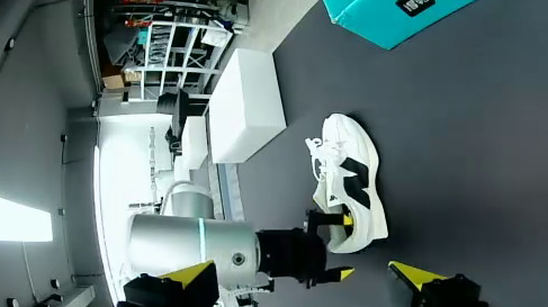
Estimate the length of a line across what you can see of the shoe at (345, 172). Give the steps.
True size ≈ 28.3 cm
Endpoints: (337, 113), (356, 251)
Size in pixels = √((356 - 337)² + (251 - 113)²) = 139 px
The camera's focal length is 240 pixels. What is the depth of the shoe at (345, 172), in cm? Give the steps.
Depth = focal length × true size / size in pixels = 240 × 28.3 / 139 = 48.9 cm
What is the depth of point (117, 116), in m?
3.643
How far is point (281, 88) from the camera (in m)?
0.730
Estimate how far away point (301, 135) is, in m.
0.669
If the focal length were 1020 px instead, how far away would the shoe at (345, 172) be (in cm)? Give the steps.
Depth = focal length × true size / size in pixels = 1020 × 28.3 / 139 = 207.7 cm
